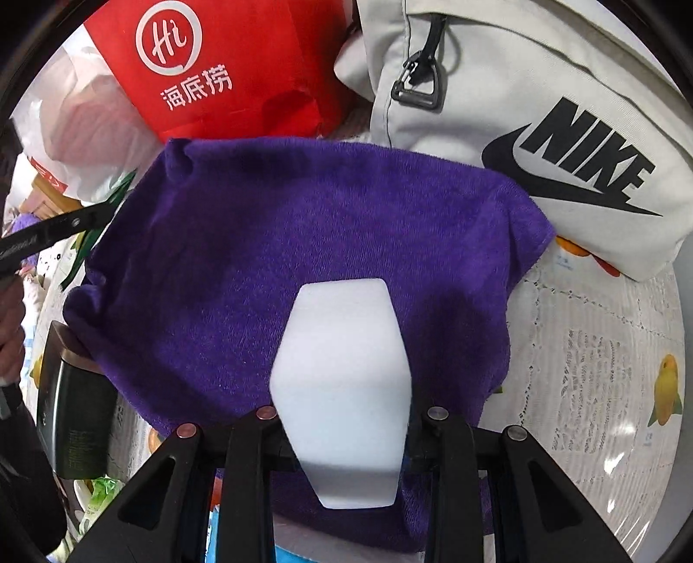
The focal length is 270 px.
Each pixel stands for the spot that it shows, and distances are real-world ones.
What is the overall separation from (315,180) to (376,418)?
172 mm

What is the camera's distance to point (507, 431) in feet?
0.218

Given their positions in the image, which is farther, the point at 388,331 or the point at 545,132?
the point at 545,132

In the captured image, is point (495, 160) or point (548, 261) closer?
point (495, 160)

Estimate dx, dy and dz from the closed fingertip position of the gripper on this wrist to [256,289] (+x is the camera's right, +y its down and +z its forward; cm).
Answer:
(-6.3, -4.0, 3.4)

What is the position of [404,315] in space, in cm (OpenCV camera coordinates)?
(2.8, 1.1, 14.4)

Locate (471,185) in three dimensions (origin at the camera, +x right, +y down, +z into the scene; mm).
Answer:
(71, -65, 138)

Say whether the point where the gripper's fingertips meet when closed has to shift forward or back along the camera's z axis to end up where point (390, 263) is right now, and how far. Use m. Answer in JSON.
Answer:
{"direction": "forward", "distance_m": 0.028}

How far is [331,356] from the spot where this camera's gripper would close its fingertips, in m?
0.073

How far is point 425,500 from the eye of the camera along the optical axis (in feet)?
0.262

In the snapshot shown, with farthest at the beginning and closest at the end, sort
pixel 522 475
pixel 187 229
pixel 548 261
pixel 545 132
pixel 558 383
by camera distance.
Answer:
1. pixel 187 229
2. pixel 548 261
3. pixel 558 383
4. pixel 545 132
5. pixel 522 475

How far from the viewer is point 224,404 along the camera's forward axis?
5.31 inches

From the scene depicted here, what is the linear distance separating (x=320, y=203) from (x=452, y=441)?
6.50 inches

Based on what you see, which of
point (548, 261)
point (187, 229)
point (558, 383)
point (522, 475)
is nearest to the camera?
point (522, 475)

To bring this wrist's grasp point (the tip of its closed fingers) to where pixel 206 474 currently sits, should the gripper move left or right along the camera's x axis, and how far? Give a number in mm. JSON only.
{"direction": "left", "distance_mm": 46}

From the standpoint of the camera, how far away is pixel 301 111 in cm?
18.1

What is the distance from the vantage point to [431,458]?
6.6cm

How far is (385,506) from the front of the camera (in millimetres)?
82

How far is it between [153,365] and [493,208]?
245 millimetres

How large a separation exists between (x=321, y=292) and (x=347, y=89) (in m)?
0.225

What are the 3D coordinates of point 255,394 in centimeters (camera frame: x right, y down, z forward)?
(-5.4, 5.6, 13.6)

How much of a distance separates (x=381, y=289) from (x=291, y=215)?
0.121 meters

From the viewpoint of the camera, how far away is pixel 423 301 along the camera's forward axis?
146mm

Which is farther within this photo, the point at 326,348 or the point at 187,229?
the point at 187,229

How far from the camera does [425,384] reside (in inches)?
4.87

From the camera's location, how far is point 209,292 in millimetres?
166

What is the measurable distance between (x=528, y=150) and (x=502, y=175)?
25 mm
